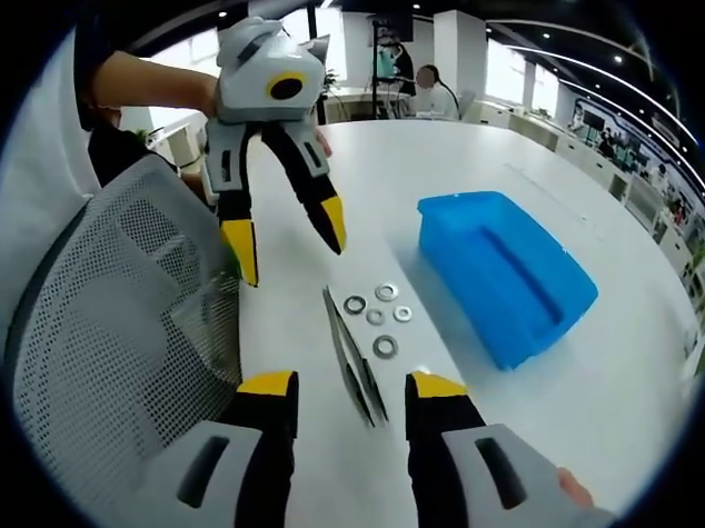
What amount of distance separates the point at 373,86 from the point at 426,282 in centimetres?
204.5

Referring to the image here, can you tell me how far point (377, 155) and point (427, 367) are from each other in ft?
1.376

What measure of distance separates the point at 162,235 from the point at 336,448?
242 mm

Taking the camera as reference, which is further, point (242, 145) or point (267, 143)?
point (267, 143)

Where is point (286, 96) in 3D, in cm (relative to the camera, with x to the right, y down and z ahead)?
(-4.7, -12.0, 13.2)

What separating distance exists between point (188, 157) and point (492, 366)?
173.89 inches

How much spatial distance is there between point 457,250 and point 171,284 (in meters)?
0.260

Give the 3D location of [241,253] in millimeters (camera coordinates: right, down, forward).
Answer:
(-73, -7, 144)

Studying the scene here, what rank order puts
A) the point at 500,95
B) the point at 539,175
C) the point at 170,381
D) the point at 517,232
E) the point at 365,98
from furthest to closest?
the point at 500,95 > the point at 365,98 > the point at 539,175 > the point at 517,232 > the point at 170,381

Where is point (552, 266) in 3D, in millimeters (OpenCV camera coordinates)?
(200, 1, 173)

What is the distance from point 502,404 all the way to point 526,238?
0.171 meters

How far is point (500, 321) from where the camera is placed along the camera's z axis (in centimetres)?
13.6

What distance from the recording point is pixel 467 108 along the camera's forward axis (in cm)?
175.6

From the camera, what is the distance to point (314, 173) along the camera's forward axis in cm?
18.4

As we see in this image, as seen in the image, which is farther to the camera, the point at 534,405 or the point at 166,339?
the point at 166,339

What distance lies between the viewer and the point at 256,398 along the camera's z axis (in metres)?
0.075

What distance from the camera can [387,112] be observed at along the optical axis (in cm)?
204.9

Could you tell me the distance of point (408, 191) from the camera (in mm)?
329

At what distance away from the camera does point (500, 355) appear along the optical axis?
0.139 meters

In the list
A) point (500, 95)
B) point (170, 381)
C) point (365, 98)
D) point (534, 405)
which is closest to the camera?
point (534, 405)

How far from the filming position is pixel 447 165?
41.2 centimetres

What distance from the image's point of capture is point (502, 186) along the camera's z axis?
357mm

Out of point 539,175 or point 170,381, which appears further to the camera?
point 539,175
